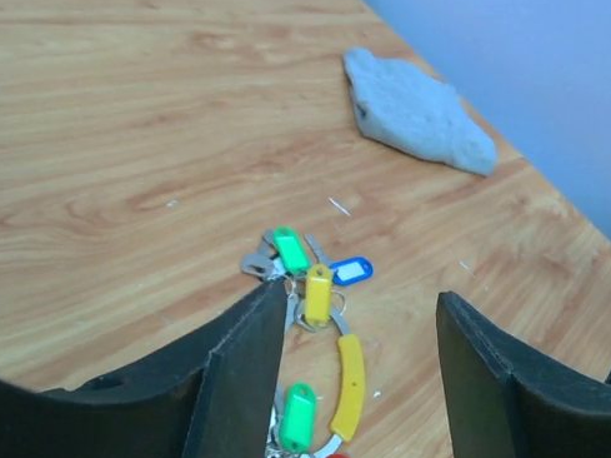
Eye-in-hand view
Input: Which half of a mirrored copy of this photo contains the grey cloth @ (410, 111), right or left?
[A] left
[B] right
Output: A
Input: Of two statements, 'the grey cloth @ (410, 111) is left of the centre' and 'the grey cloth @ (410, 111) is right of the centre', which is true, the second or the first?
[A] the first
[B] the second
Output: B
